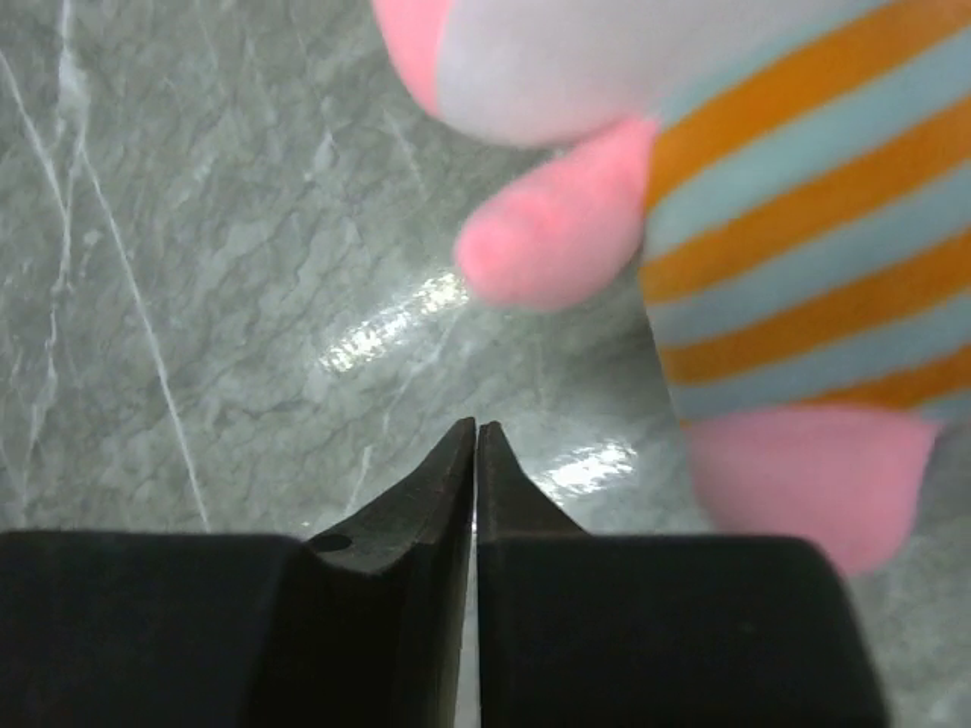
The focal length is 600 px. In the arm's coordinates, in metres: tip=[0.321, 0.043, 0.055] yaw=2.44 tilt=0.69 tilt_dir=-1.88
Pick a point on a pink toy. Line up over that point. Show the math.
Pink toy: pixel (797, 128)
Where the gripper would land: (524, 387)
Gap right in the image ≈ 0.062 m
Gap up in the image ≈ 0.067 m
Image right, in the arm's axes = (cos(yaw), sin(yaw)) = (cos(2.44), sin(2.44)) = (-0.764, 0.645)
Image up, in the arm's axes = (-sin(yaw), cos(yaw)) = (-0.645, -0.764)
Move = gap right * image right + gap up * image up = 0.062 * (-0.764, 0.645) + 0.067 * (-0.645, -0.764) = (-0.091, -0.011) m
Goal = tip + move = (0.321, 0.043) + (-0.091, -0.011) = (0.230, 0.032) m
Distance to move = sqrt((-0.091)^2 + (-0.011)^2) = 0.092 m
Already lined up (within 0.02 m)? 0.092 >= 0.02, so no
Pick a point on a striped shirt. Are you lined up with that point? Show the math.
Striped shirt: pixel (807, 261)
Where the gripper would land: (524, 387)
Gap right in the image ≈ 0.066 m
Gap up in the image ≈ 0.046 m
Image right, in the arm's axes = (cos(yaw), sin(yaw)) = (cos(2.44), sin(2.44)) = (-0.764, 0.645)
Image up, in the arm's axes = (-sin(yaw), cos(yaw)) = (-0.645, -0.764)
Move = gap right * image right + gap up * image up = 0.066 * (-0.764, 0.645) + 0.046 * (-0.645, -0.764) = (-0.080, 0.007) m
Goal = tip + move = (0.321, 0.043) + (-0.080, 0.007) = (0.241, 0.050) m
Distance to move = sqrt((-0.080)^2 + 0.007^2) = 0.080 m
Lined up (within 0.02 m)? 0.080 >= 0.02, so no
